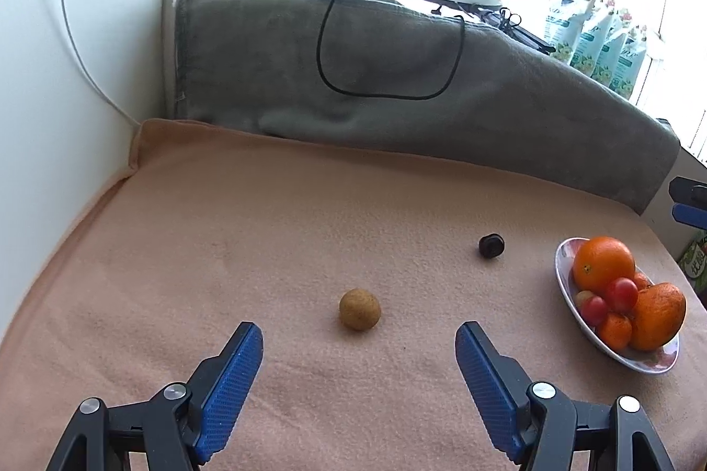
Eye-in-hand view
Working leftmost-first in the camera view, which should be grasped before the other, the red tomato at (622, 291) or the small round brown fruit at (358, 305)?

the small round brown fruit

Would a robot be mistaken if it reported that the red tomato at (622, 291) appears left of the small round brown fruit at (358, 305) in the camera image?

yes

